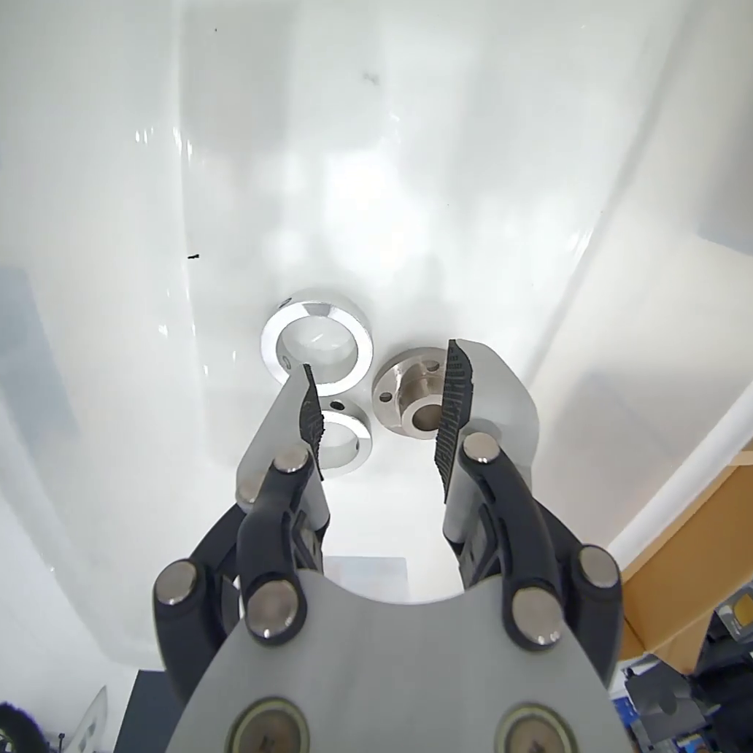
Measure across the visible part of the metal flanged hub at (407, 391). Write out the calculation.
Real span ≈ 4.4 cm
Edge pixels: (403, 435), (411, 349)
Span in pixels = √((411 − 403)² + (435 − 349)²) = 86 px
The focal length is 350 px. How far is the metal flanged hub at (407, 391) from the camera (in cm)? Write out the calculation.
Depth = focal length × real span / span in pixels = 350 × 4.4 / 86 = 17.9 cm
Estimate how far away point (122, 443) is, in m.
0.190
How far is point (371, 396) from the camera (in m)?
0.191
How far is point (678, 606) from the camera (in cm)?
33.0
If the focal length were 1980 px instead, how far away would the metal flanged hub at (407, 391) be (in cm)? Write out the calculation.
Depth = focal length × real span / span in pixels = 1980 × 4.4 / 86 = 101.3 cm
